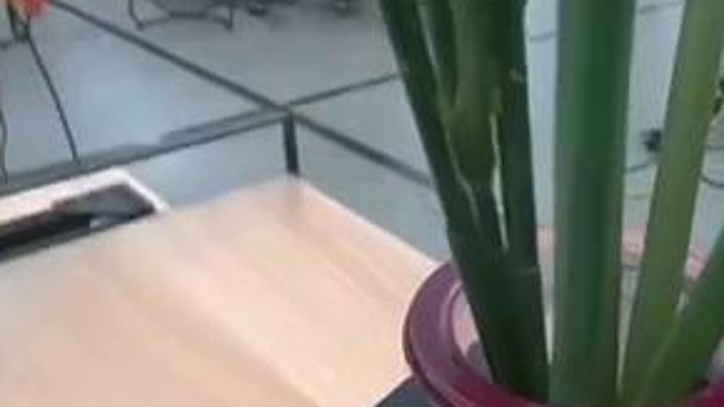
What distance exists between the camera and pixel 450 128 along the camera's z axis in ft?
0.260

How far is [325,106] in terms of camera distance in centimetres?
350.5

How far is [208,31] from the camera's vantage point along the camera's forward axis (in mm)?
4475

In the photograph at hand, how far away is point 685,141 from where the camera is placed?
0.256ft

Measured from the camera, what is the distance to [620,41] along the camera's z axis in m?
0.067

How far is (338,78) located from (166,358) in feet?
11.424

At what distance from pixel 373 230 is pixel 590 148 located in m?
0.304

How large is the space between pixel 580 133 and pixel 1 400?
26.3cm

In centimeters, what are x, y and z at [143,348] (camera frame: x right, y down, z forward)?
(-7.7, 5.3, 30.6)

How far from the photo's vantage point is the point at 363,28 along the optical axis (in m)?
4.461

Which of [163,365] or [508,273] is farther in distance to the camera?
[163,365]

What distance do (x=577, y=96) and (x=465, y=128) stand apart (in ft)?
0.042

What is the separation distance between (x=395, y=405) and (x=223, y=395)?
20.2cm

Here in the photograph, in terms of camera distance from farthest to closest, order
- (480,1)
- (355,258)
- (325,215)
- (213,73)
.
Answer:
(213,73) → (325,215) → (355,258) → (480,1)

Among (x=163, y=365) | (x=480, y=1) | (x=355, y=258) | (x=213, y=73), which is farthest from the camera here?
(x=213, y=73)

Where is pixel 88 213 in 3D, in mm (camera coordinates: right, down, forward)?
(-216, 9, 695)

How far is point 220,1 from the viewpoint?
4679 millimetres

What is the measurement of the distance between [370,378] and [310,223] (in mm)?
121

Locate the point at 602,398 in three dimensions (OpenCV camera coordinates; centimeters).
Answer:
(2.5, 2.0, 8.1)

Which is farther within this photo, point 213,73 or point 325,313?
point 213,73

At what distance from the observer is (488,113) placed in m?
0.078

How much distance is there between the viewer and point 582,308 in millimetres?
78

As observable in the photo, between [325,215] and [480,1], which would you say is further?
[325,215]
